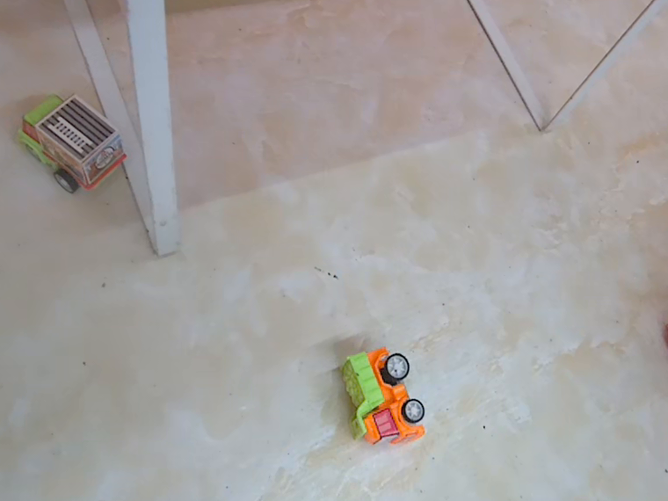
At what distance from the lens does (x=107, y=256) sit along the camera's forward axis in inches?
12.53

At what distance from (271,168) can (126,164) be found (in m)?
0.080

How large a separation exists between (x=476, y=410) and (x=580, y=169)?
19.7 centimetres

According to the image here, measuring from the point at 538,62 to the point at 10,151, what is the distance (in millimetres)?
366

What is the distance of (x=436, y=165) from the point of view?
15.48 inches

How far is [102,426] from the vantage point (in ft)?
0.931

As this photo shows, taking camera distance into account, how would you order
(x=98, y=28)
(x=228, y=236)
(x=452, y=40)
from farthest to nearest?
(x=452, y=40) > (x=98, y=28) > (x=228, y=236)

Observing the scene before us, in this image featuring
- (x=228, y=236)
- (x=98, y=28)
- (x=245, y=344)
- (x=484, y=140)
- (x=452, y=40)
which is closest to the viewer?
(x=245, y=344)

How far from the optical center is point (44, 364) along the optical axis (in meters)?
0.290

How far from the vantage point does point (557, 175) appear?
0.415 metres

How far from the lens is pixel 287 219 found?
1.153ft

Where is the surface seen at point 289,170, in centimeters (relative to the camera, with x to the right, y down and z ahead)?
(-2.6, -4.5, 36.5)

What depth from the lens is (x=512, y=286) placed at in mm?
368

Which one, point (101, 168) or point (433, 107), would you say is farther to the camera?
point (433, 107)

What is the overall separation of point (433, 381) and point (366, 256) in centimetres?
8.0

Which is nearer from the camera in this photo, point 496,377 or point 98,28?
point 496,377

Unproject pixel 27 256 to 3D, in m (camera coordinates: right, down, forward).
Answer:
(-0.152, 0.004, 0.309)

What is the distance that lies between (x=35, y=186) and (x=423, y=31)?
0.279 m

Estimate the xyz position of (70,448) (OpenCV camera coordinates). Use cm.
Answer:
(-11.9, 8.5, 27.7)

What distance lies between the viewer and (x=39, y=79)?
352 mm

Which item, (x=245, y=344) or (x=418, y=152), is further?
(x=418, y=152)

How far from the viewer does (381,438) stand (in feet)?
0.944

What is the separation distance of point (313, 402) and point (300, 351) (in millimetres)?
27
